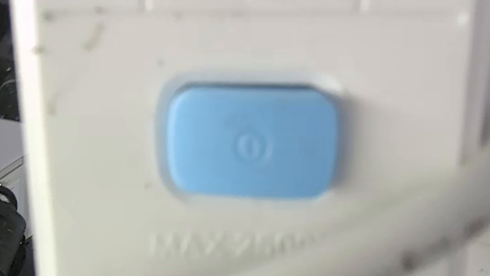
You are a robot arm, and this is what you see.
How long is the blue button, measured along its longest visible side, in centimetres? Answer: 2.1 cm
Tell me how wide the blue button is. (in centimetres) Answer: 1.3 cm
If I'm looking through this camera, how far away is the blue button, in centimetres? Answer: 5.4 cm
